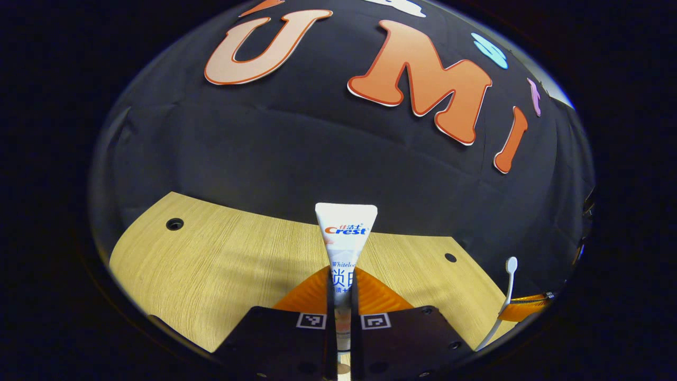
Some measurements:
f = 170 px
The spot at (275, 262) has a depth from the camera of 34.5 centimeters.
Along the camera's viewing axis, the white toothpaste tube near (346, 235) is 11.5 centimeters out.
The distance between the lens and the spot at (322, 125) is 36.7 centimeters.
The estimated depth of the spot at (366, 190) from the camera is 44.9 centimeters.
